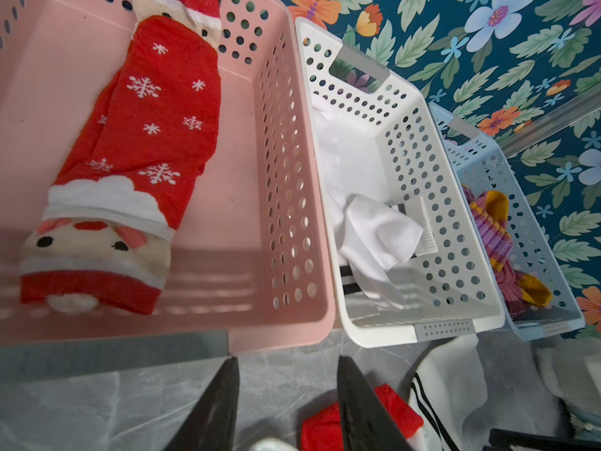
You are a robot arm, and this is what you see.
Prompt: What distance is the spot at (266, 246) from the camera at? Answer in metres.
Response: 0.226 metres

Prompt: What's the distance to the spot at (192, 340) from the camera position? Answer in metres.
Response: 0.107 metres

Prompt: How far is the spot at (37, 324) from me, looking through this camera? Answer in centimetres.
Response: 13.9 centimetres

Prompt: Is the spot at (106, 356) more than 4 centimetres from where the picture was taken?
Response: yes

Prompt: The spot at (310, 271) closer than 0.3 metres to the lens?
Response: yes

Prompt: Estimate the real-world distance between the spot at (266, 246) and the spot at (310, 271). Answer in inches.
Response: 2.6 inches

